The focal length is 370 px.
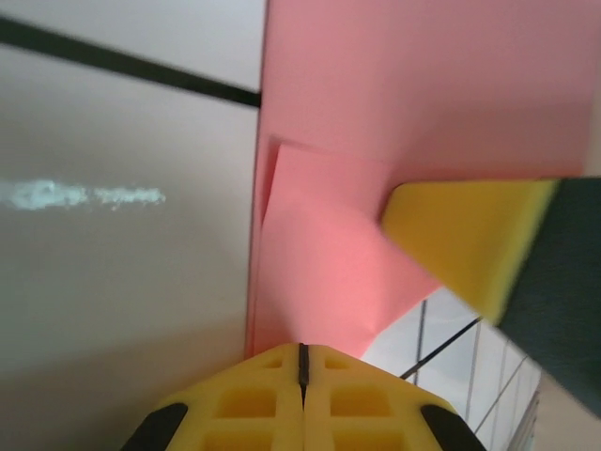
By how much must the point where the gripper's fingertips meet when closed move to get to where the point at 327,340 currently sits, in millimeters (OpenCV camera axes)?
(7, 0, 19)

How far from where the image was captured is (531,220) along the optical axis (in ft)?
0.260

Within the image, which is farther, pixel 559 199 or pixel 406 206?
pixel 406 206

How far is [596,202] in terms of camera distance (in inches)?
2.95

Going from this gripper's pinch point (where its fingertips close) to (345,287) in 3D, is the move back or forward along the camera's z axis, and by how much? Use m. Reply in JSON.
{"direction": "forward", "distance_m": 0.021}

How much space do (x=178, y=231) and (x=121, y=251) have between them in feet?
0.037

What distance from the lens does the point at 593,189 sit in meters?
0.075

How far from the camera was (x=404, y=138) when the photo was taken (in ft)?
0.388

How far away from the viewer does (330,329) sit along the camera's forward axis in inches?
4.45

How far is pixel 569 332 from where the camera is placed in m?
0.076

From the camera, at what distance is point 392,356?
0.152 m

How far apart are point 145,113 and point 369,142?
0.065 m

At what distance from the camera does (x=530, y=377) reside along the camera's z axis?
48.2 centimetres

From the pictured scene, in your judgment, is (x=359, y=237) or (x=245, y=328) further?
(x=359, y=237)

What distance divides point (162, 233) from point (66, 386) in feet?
0.097

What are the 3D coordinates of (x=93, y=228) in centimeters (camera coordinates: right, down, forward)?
(-3.4, 0.0, 6.0)

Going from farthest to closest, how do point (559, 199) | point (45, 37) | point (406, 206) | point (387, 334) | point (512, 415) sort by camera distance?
point (512, 415) → point (387, 334) → point (406, 206) → point (559, 199) → point (45, 37)

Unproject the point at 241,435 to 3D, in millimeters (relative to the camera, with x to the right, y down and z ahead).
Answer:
(-9, 33, 59)

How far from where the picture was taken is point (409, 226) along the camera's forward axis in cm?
10.1

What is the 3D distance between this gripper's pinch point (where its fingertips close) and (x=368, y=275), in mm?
40

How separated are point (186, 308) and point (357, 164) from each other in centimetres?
6.1

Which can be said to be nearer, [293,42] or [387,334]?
[293,42]

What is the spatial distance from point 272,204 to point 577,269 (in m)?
0.067

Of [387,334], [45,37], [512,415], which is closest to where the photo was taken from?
[45,37]

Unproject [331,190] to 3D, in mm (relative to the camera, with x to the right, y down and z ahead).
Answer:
(9, -10, 103)

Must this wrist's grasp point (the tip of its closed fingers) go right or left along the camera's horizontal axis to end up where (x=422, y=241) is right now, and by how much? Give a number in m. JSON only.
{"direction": "right", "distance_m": 0.031}

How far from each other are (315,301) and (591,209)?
68 mm
